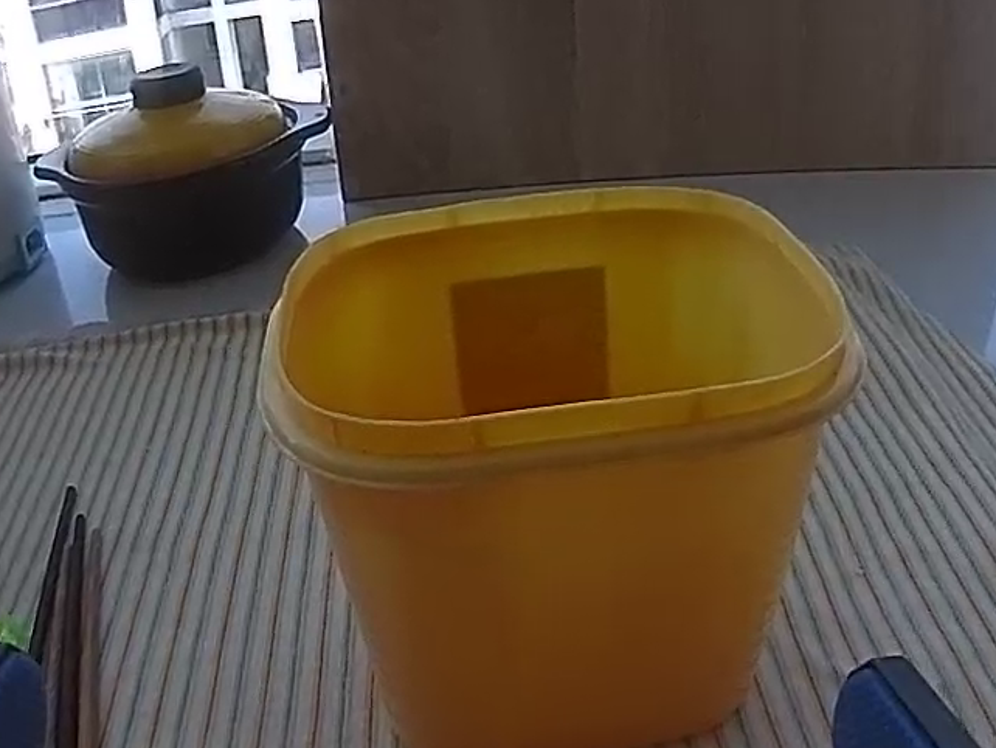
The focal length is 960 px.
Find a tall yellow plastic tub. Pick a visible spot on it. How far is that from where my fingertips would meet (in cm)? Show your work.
Where the fingertips would meet: pixel (437, 635), depth ≈ 12.9 cm
Tall yellow plastic tub: pixel (557, 505), depth ≈ 20.5 cm
Forward = object depth − fingertip depth = 20.5 − 12.9 = 7.6 cm
Right of the fingertips ≈ 2.7 cm
Down from the fingertips ≈ -0.8 cm
Straight-line distance = √(forward² + right² + down²) = √(7.6² + 2.7² + (-0.8)²) = 8.1 cm
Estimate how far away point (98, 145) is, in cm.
57.1
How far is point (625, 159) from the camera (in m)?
0.67
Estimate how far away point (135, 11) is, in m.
0.72
